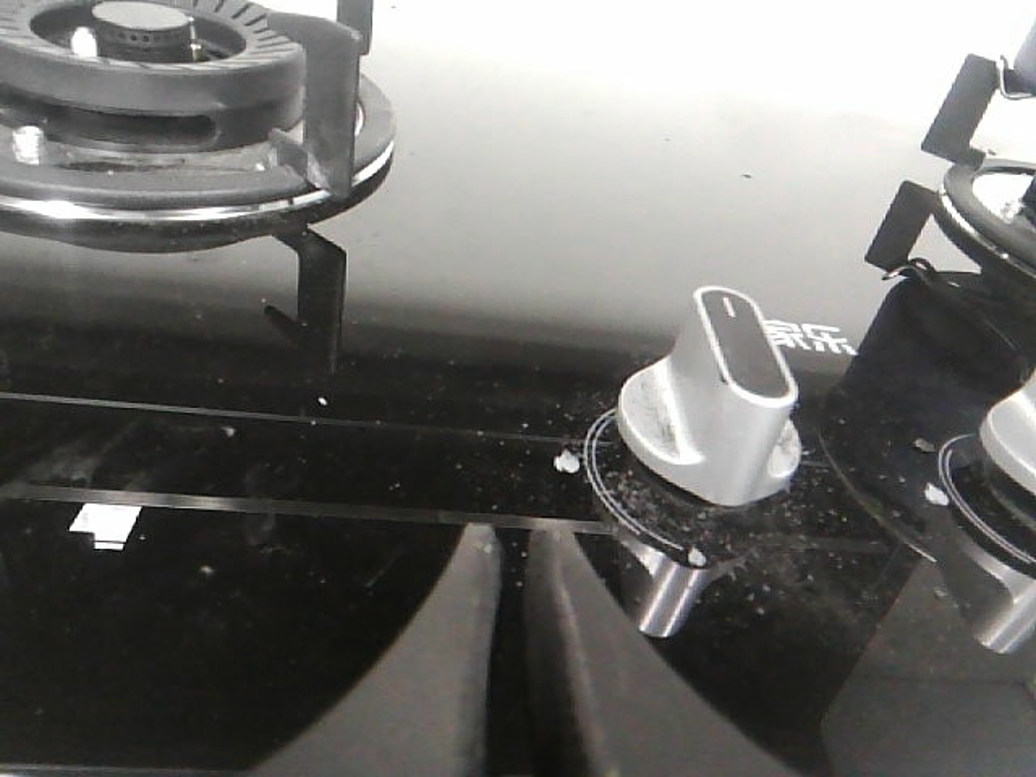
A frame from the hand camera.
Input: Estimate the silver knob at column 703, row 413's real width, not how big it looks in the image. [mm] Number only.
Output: 38
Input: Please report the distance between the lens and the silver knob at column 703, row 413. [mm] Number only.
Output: 172
